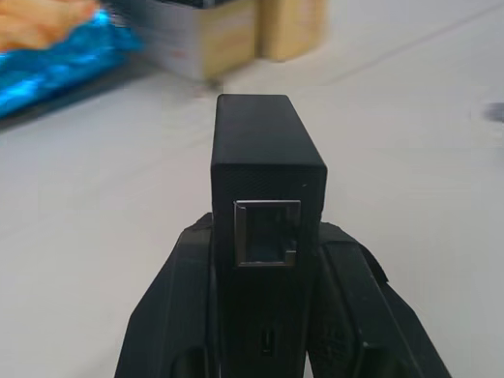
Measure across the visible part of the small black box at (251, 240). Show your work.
Actual size ≈ 1.9 cm
Endpoints: (214, 240), (317, 240)
Size in pixels = 317 - 214 = 103 px
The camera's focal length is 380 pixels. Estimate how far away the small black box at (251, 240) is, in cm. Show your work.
Depth = focal length * actual size / size in pixels = 380 * 1.9 / 103 = 7.0 cm
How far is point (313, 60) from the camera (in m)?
0.310
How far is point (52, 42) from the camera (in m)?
0.238
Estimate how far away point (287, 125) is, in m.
0.086
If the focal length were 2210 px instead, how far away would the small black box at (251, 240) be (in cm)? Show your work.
Depth = focal length * actual size / size in pixels = 2210 * 1.9 / 103 = 40.8 cm
